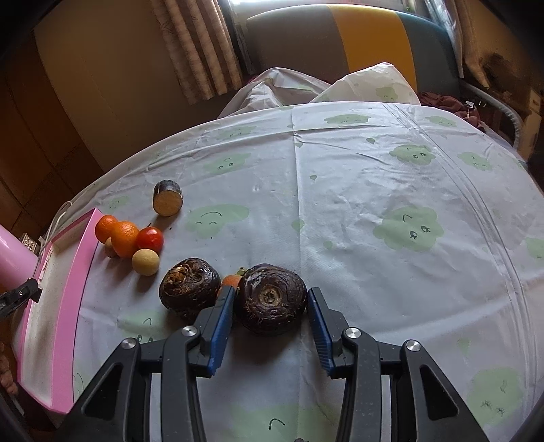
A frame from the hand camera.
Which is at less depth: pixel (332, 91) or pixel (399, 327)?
pixel (399, 327)
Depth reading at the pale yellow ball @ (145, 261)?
16.0 centimetres
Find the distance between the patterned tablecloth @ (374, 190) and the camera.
17.2 centimetres
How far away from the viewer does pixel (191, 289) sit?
12.7 centimetres
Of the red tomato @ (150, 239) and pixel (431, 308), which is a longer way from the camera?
the red tomato @ (150, 239)
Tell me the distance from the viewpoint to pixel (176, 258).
17.8 centimetres
